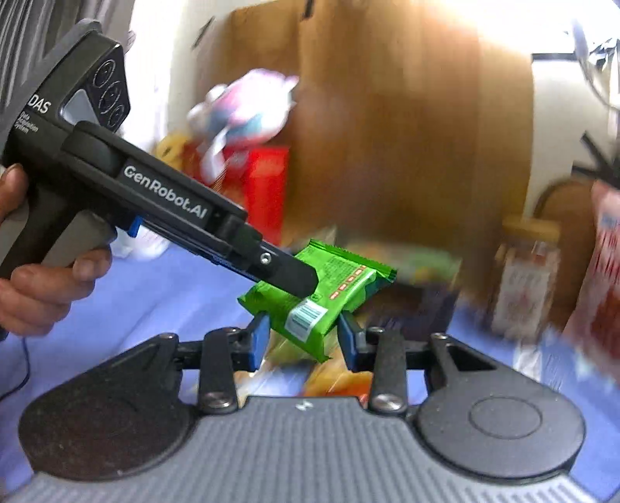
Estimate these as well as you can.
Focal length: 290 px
Query: Which is more close to camera, the surface at column 139, row 42 or the surface at column 282, row 36? Tell me briefly.
Result: That's the surface at column 282, row 36.
Query: Is the surface at column 203, row 294 more in the foreground than the surface at column 83, row 250?
Result: No
Query: Need the farther of the surface at column 533, row 277 and the surface at column 471, row 180 from the camera. Tell me briefly.
Result: It's the surface at column 471, row 180.
